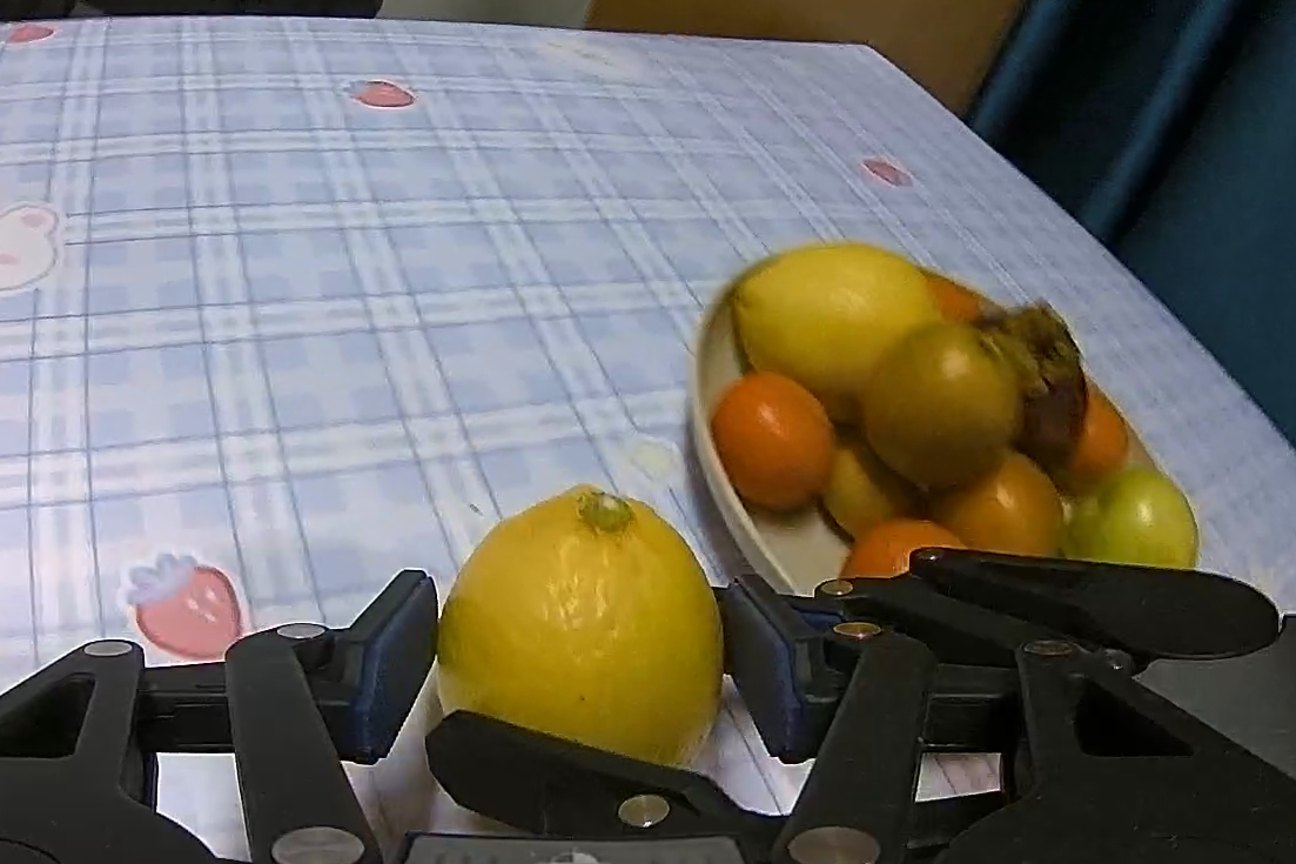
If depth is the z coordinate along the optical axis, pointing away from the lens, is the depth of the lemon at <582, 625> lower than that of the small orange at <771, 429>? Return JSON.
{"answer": "yes"}
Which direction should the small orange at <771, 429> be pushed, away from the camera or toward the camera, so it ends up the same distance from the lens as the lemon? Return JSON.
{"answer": "toward the camera"}
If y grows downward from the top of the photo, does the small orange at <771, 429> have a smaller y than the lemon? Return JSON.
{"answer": "yes"}
